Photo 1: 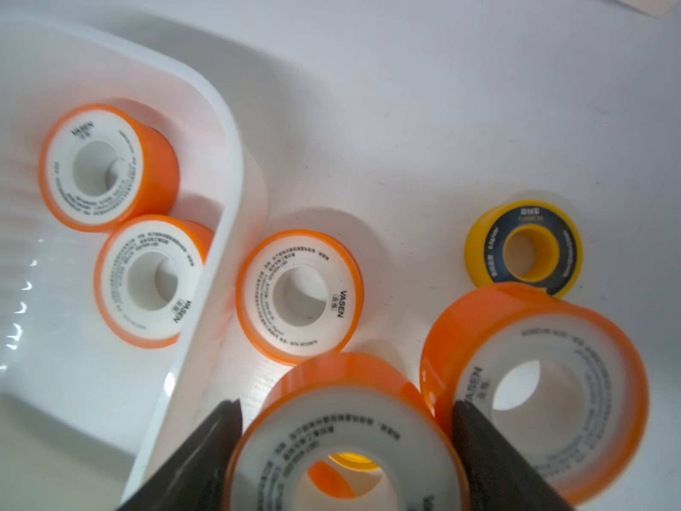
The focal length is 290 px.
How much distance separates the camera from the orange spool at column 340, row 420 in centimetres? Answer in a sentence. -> It's 6.8 centimetres away.
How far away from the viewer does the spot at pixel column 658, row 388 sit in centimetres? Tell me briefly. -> Depth: 16.2 centimetres.
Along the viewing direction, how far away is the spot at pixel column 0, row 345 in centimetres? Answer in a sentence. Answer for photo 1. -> I'd estimate 18.4 centimetres.
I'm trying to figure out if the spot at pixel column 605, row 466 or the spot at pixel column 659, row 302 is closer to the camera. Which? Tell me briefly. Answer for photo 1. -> The spot at pixel column 605, row 466.
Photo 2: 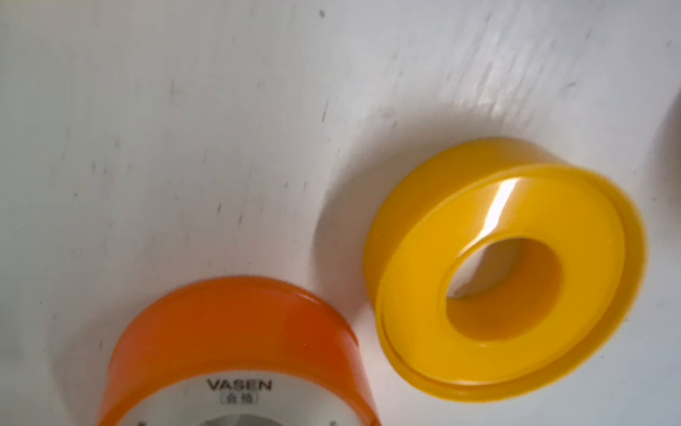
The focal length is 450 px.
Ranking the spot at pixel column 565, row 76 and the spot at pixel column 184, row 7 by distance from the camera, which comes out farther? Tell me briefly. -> The spot at pixel column 565, row 76, I'd say.
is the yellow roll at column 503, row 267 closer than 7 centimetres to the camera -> no
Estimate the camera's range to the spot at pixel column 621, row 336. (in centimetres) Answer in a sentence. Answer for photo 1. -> Its depth is about 8.2 centimetres.
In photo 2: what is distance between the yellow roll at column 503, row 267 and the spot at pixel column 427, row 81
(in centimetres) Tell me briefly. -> Close to 4.9 centimetres.
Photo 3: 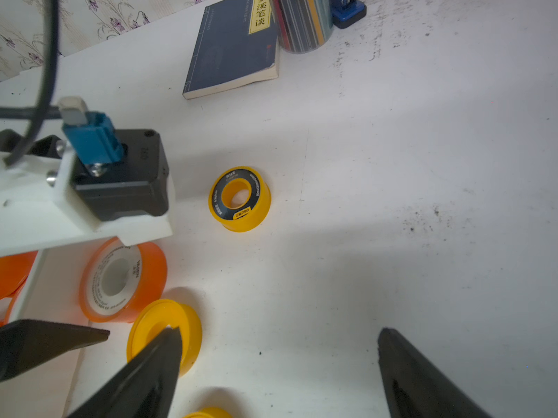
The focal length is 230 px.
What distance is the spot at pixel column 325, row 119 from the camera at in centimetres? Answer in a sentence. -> The spot at pixel column 325, row 119 sits about 23.9 centimetres away.
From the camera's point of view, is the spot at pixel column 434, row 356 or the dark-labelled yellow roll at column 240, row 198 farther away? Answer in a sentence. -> That would be the dark-labelled yellow roll at column 240, row 198.
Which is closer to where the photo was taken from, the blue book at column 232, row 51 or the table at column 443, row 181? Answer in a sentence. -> The table is nearer.
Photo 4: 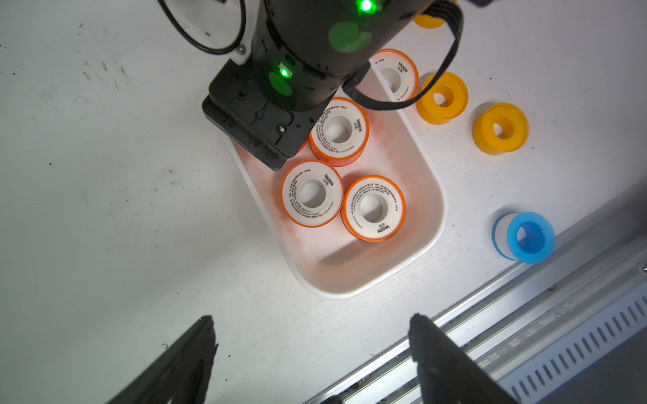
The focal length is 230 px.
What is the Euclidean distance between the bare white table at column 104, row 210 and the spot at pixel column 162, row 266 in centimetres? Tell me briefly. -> Best guess: 9.8 centimetres.
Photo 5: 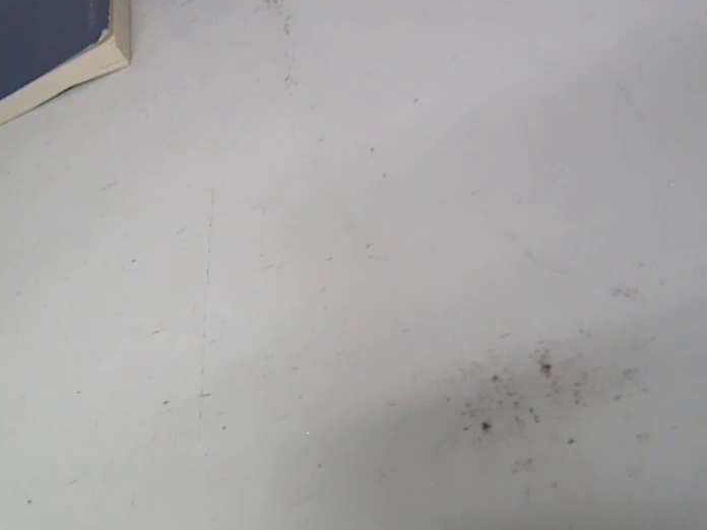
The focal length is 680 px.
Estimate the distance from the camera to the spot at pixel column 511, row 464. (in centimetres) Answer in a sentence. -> The spot at pixel column 511, row 464 sits about 17.8 centimetres away.
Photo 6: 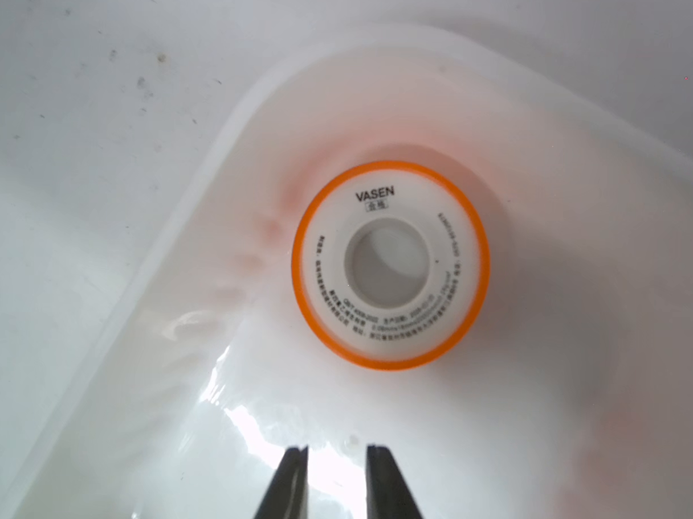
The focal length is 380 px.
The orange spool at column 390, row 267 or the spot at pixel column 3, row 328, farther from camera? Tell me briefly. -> Looks like the spot at pixel column 3, row 328.
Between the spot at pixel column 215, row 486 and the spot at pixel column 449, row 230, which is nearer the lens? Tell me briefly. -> Closer: the spot at pixel column 449, row 230
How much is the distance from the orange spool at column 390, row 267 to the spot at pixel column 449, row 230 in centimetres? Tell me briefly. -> Roughly 2.4 centimetres in a straight line.
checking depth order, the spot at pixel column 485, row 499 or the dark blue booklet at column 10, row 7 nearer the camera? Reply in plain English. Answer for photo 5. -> The spot at pixel column 485, row 499, by the look of it.
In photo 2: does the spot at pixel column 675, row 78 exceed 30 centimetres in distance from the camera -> no
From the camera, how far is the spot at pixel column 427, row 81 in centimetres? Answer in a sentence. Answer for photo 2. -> I'd say 9.8 centimetres.
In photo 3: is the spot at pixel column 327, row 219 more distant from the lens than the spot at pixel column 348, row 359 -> yes
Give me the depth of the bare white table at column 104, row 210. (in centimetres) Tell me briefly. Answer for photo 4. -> Estimated at 27.8 centimetres.
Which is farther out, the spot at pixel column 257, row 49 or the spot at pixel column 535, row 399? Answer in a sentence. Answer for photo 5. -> That's the spot at pixel column 257, row 49.
